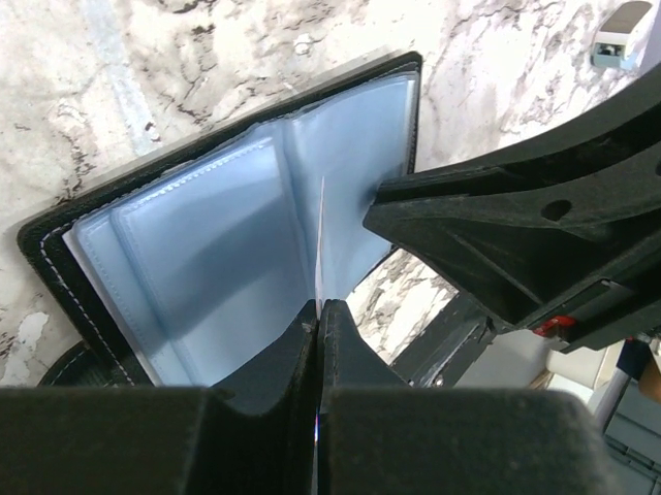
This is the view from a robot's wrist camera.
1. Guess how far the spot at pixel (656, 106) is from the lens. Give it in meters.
0.134 m.
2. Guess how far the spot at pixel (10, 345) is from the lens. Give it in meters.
0.121 m.
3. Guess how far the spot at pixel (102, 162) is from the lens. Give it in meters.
0.121 m.
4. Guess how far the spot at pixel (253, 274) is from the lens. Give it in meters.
0.165 m.
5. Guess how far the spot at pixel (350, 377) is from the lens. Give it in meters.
0.081 m.
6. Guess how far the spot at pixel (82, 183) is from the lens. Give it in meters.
0.119 m.
